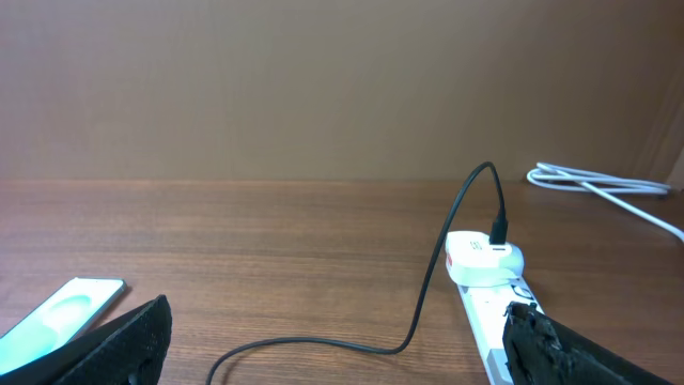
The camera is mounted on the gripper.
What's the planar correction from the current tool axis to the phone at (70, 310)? 10.6 inches left, 7.1 inches down
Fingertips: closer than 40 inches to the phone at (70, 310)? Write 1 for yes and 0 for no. 1
